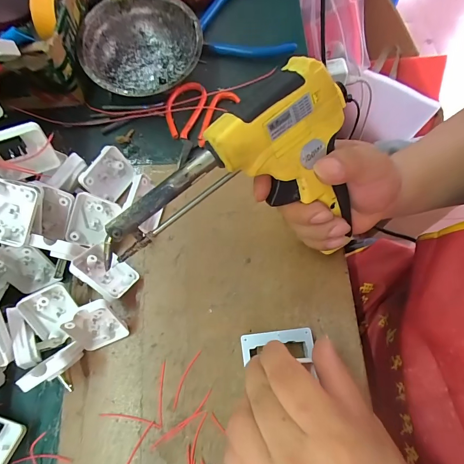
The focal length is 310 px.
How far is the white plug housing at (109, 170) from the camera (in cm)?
30.6
